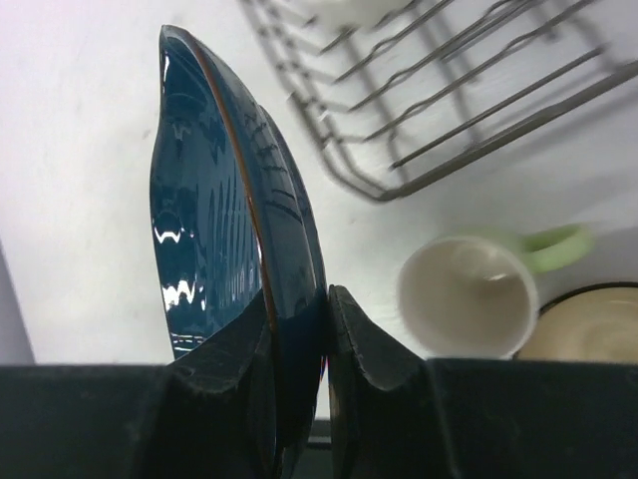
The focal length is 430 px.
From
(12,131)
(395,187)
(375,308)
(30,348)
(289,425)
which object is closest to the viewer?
(289,425)

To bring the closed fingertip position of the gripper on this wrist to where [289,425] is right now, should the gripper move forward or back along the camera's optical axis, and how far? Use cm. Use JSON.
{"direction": "back", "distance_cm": 4.6}

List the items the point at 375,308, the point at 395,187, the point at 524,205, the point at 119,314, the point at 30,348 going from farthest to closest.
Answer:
the point at 30,348 > the point at 119,314 > the point at 375,308 > the point at 395,187 > the point at 524,205

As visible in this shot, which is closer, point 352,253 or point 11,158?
point 352,253

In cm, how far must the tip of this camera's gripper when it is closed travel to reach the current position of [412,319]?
15.1

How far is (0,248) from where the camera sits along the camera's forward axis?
0.732 meters

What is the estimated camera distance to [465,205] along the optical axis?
347mm

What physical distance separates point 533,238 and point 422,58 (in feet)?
0.536

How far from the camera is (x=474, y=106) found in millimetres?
329

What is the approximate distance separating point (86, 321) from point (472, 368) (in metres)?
0.693

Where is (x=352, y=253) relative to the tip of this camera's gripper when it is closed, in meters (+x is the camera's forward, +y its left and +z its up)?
(0.252, -0.036, 0.005)

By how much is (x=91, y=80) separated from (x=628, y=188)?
1.877 ft

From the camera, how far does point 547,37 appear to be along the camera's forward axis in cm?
29.8

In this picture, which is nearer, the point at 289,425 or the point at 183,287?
the point at 289,425

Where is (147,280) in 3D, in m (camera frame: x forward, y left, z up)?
(0.543, 0.217, -0.052)

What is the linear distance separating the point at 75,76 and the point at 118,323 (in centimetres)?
32.8

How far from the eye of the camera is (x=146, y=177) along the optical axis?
1.678ft

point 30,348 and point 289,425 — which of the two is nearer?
point 289,425

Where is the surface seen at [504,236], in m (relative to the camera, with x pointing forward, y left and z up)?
(0.337, -0.144, 0.003)

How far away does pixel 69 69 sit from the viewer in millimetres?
546

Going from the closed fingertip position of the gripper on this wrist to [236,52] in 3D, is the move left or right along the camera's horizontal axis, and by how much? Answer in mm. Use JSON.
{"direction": "left", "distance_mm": 76}

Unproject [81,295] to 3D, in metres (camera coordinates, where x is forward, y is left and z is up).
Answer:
(0.616, 0.343, -0.081)

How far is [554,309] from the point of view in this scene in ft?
0.998

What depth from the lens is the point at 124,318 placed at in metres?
0.578

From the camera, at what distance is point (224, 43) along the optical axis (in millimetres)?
428

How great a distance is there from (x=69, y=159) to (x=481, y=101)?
0.524 metres

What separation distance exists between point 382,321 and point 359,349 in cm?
32.0
